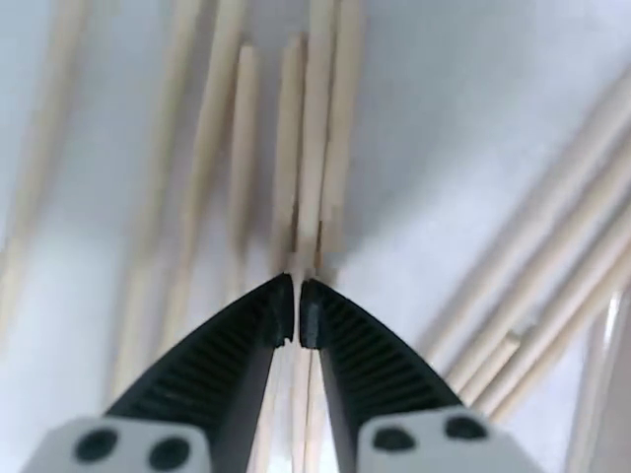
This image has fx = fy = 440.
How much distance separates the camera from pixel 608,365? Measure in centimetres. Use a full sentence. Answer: In camera coordinates, pixel 608,365 has a depth of 14.4 centimeters.
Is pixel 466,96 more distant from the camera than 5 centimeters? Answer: Yes
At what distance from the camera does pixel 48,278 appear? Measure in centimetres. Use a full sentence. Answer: The camera is separated from pixel 48,278 by 13.5 centimeters.
